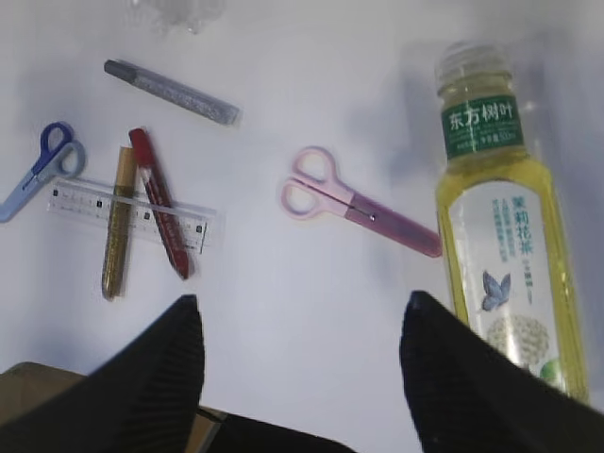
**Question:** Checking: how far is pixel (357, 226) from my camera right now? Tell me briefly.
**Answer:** The depth of pixel (357, 226) is 32.6 centimetres.

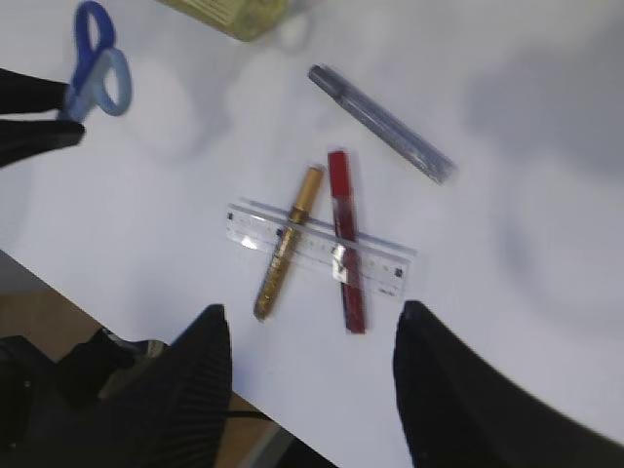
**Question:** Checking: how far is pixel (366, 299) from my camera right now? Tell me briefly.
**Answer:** The depth of pixel (366, 299) is 34.8 centimetres.

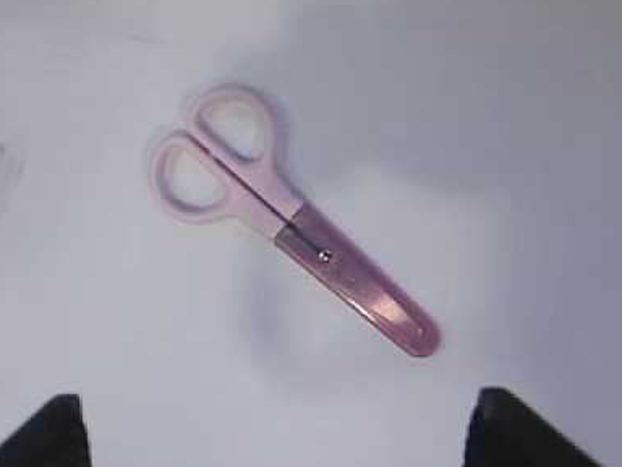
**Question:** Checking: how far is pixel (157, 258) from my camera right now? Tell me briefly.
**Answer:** The depth of pixel (157, 258) is 29.4 centimetres.

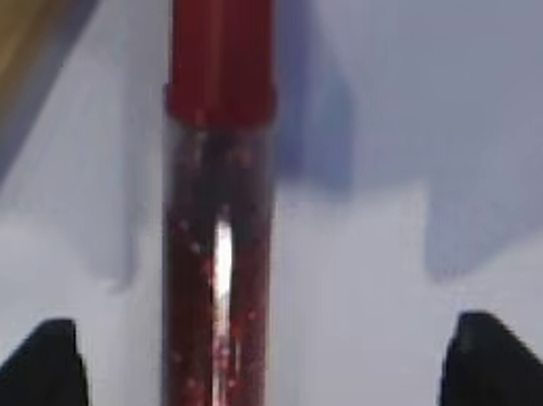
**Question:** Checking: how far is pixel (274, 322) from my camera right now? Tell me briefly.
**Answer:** The depth of pixel (274, 322) is 14.8 centimetres.

